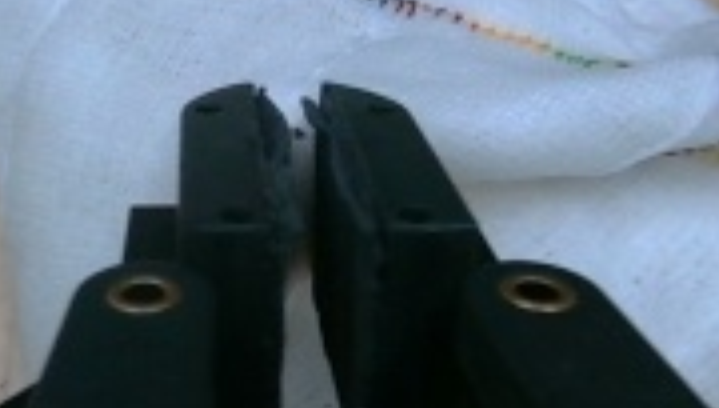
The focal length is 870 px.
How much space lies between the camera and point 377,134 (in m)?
0.101

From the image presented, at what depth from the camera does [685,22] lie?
0.169 metres

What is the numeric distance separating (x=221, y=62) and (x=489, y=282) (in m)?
0.075

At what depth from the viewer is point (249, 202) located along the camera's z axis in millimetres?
85

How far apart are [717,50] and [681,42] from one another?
19 millimetres

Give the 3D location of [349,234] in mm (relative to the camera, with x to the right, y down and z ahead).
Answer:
(-1, 3, 90)

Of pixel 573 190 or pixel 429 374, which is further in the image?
pixel 573 190

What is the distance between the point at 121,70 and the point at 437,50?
5.2 centimetres

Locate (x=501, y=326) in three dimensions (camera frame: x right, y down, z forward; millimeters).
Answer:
(12, 10, 75)

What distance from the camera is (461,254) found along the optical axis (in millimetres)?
84

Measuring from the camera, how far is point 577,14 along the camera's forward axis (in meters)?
0.156

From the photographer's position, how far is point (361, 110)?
0.108 meters

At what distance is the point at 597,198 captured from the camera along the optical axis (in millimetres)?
131

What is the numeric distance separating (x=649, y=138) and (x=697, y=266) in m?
0.018

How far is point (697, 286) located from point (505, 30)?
5.3 cm

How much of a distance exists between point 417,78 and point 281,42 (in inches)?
0.97

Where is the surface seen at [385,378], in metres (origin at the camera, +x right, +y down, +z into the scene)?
(0.002, 0.017, 0.086)

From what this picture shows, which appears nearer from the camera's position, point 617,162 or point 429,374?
point 429,374

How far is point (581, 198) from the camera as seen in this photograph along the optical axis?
0.131m

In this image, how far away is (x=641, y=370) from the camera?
0.071m

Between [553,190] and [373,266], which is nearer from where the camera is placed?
[373,266]
